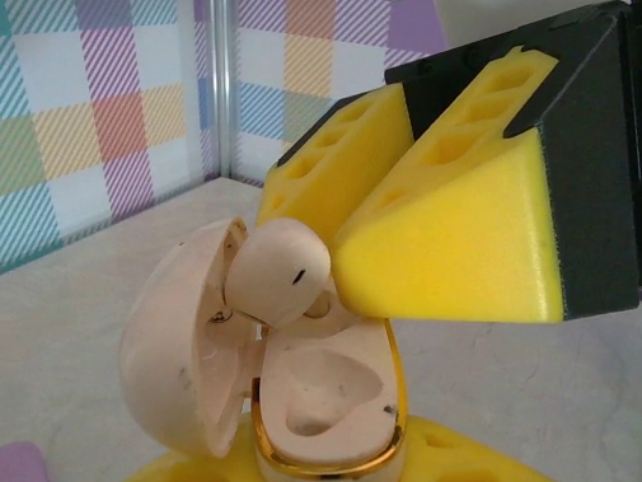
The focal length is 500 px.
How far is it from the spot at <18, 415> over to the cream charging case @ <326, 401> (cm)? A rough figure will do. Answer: approximately 44 centimetres
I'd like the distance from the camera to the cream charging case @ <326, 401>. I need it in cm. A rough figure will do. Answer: approximately 7 centimetres
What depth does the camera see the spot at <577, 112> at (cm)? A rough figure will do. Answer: approximately 8 centimetres
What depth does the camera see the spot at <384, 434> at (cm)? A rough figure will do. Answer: approximately 6 centimetres
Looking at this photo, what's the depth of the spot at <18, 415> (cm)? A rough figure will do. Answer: approximately 42 centimetres
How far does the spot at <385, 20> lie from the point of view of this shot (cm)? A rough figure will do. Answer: approximately 73 centimetres
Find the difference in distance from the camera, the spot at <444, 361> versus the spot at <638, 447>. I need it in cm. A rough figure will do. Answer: approximately 9 centimetres
